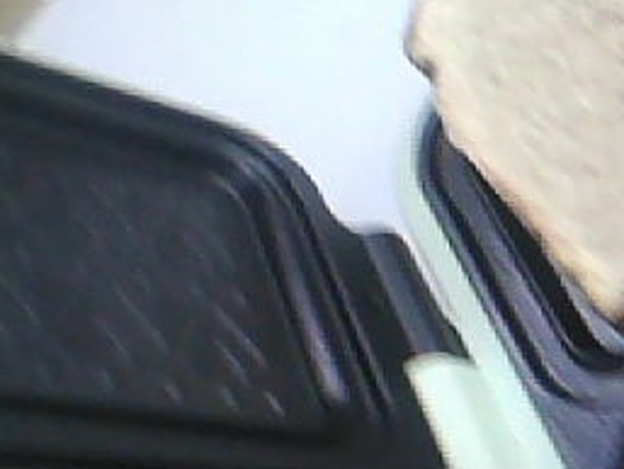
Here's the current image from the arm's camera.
the raised lid near (47, 273) observed depth: 0.264 metres.
the spot at pixel (171, 368) observed depth: 0.264 metres.
the spot at pixel (78, 54) observed depth: 0.657 metres.
the spot at pixel (331, 91) observed depth: 0.486 metres.
the spot at pixel (205, 166) observed depth: 0.321 metres.
the spot at pixel (78, 168) observed depth: 0.294 metres.
camera-to-spot at pixel (236, 409) distance: 0.265 metres.
line length the spot at pixel (236, 409) to the raised lid near (47, 273): 0.050 metres.
